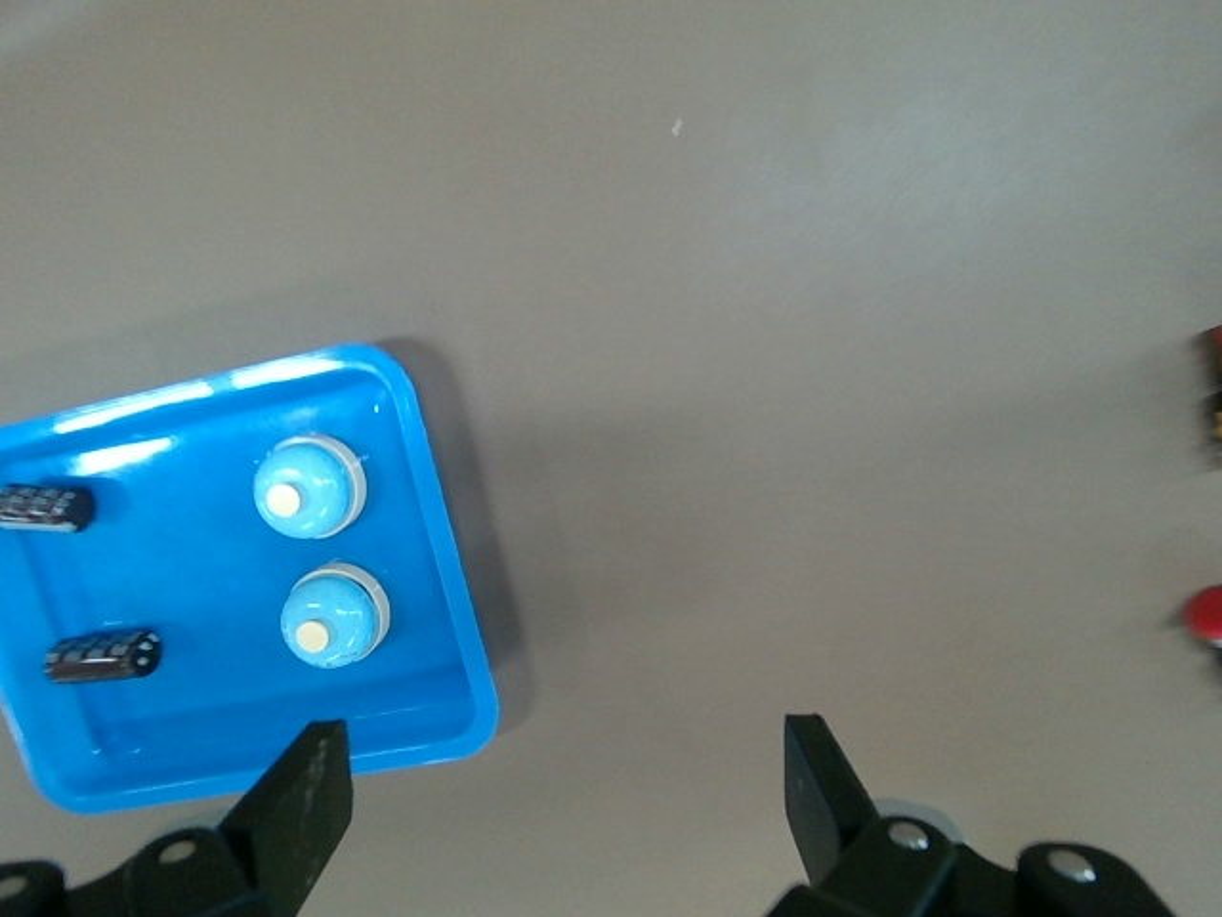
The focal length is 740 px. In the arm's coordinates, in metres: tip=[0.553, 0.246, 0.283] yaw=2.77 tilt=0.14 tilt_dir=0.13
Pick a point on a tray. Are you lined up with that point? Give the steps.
Tray: at (180, 558)
Going straight down, the gripper lands at: (649, 475)
Gap right in the picture ≈ -0.310 m
Gap up in the picture ≈ -0.060 m
Picture right, in the arm's axes = (cos(yaw), sin(yaw)) = (cos(2.77), sin(2.77)) = (-0.932, 0.363)
Picture up, in the arm's axes = (-sin(yaw), cos(yaw)) = (-0.363, -0.932)
Move = gap right × picture right + gap up × picture up = -0.310 × (-0.932, 0.363) + (-0.060) × (-0.363, -0.932) = (0.311, -0.057) m
Goal = tip + move = (0.553, 0.246) + (0.311, -0.057) = (0.864, 0.189) m
Distance to move = √(0.311² + (-0.057)²) = 0.316 m
Lined up (within 0.02 m)? 0.316 ≥ 0.02, so no
